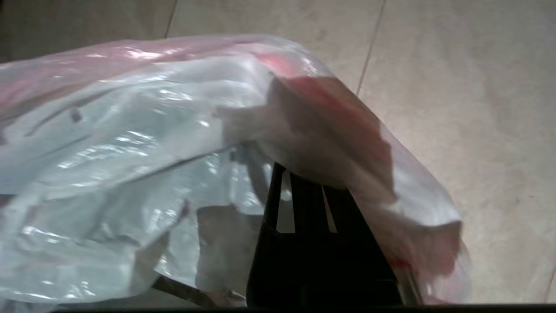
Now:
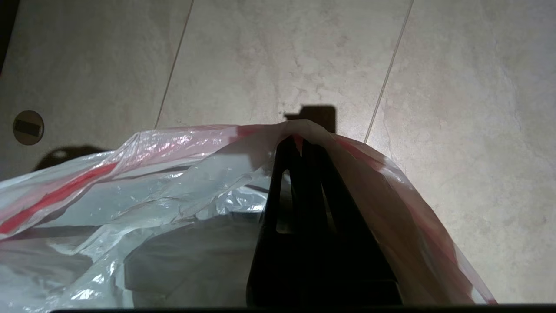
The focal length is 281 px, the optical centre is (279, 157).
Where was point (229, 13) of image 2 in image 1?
[212, 11]
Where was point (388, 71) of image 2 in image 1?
[365, 63]
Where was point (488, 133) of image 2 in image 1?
[461, 119]
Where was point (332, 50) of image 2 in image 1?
[312, 45]
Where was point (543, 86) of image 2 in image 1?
[509, 74]
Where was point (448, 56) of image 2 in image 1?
[421, 48]
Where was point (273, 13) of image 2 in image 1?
[254, 11]
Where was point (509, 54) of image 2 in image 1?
[476, 45]
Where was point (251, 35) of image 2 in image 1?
[233, 32]
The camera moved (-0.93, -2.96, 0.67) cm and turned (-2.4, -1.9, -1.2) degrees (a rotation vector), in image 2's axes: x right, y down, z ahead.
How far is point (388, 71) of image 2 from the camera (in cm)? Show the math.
Match in image 1: (365, 63)
Lens distortion: small
With the camera's turn undone = (365, 63) rotated by (2.4, 1.9, 1.2) degrees = (379, 51)
Parallax in y = 51 - 71 = -20 px
Pixels from centre = 51 - 157 = -106 px
Depth = (focal length × move down - pixels from centre × move ahead) / parallax = (281 × (-2.96) - (-106) × 0.67) / (-20) = (-831.76 - (-71.02)) / (-20) = -760.74 / (-20) = 38.0 cm
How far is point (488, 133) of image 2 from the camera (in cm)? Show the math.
Match in image 1: (461, 119)
Lens distortion: small
With the camera's turn undone = (461, 119) rotated by (2.4, 1.9, 1.2) degrees = (477, 110)
Parallax in y = 110 - 133 = -23 px
Pixels from centre = 110 - 157 = -47 px
Depth = (focal length × move down - pixels from centre × move ahead) / parallax = (281 × (-2.96) - (-47) × 0.67) / (-23) = (-831.76 - (-31.49)) / (-23) = -800.27 / (-23) = 34.8 cm
